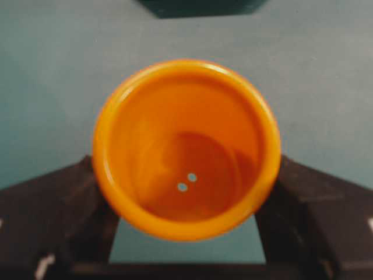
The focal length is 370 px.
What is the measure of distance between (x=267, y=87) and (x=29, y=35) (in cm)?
15.3

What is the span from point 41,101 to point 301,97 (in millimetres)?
155

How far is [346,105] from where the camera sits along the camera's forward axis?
0.694 ft

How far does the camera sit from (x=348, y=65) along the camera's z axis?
0.219 meters

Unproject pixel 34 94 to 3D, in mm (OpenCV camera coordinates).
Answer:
(-88, -26, 225)

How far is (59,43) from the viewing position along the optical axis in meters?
0.233

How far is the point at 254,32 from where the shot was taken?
0.229 m

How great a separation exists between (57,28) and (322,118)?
0.562ft

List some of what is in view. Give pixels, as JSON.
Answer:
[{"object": "cup", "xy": [185, 149]}]

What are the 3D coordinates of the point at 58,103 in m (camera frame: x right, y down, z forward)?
(-0.073, -0.020, 0.223)

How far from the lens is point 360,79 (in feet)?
0.707

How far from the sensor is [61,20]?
23.8 cm

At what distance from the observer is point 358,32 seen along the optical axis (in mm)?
225

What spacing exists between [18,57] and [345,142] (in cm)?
20.1

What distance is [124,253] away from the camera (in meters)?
0.189
